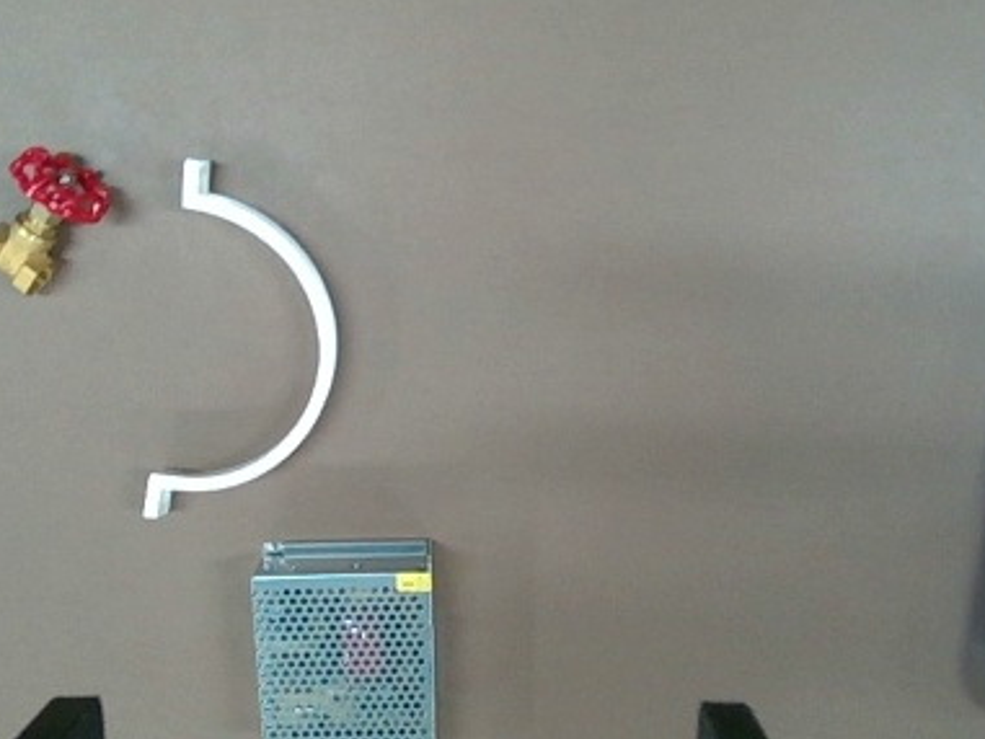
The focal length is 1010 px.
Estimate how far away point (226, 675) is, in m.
0.596
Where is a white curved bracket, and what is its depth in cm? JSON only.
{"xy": [192, 187], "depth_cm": 52.1}
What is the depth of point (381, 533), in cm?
58.1
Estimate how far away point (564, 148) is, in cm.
54.5
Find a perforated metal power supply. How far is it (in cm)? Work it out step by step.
Pixel: (342, 605)
Endpoints: (256, 652), (431, 648)
Apparent size = sqrt((431 - 256)^2 + (652 - 648)^2) = 175 px
Actual size ≈ 9.7 cm
Depth = focal length * actual size / apparent size = 1010 * 9.7 / 175 = 56.0 cm
